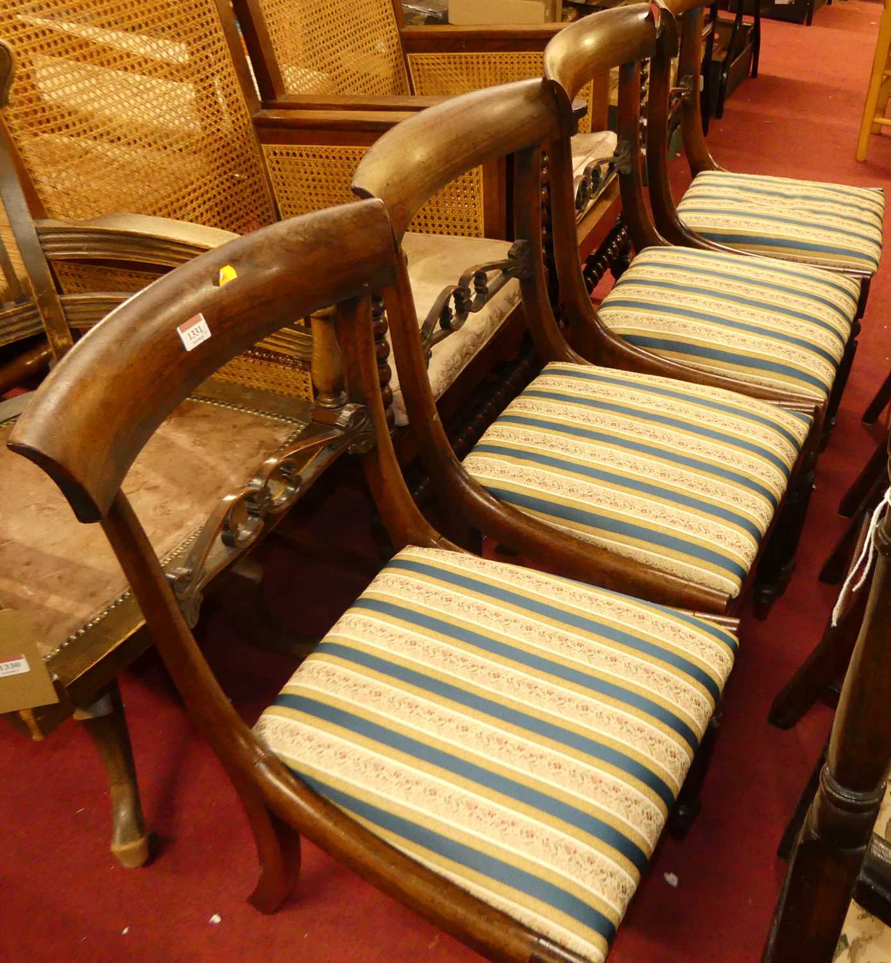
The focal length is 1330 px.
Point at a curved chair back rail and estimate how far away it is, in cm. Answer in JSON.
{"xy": [178, 369], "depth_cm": 129.8}
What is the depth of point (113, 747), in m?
1.787
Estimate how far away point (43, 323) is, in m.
1.927
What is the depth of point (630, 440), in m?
1.768
